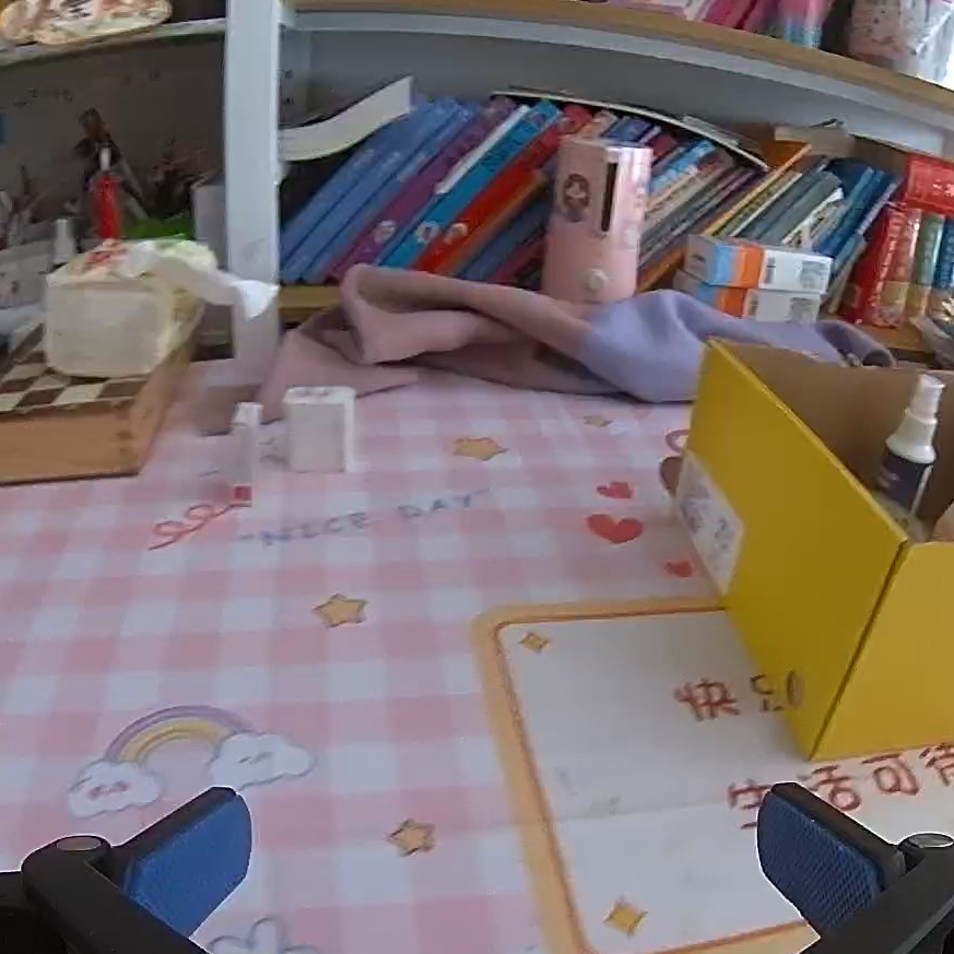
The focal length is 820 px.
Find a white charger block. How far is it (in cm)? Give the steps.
Pixel: (320, 428)
Edges: (283, 430), (355, 430)
Apparent size = 355 - 283 = 72 px
Actual size: about 4.6 cm
Depth = focal length * actual size / apparent size = 820 * 4.6 / 72 = 52.4 cm
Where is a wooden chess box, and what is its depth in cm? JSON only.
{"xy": [69, 423], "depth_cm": 46.7}
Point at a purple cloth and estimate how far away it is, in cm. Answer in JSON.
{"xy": [506, 336], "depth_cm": 63.4}
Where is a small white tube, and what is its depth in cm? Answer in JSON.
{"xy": [246, 450], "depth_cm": 45.6}
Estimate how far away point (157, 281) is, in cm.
47.5
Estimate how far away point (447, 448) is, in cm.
55.9
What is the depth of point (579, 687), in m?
0.376
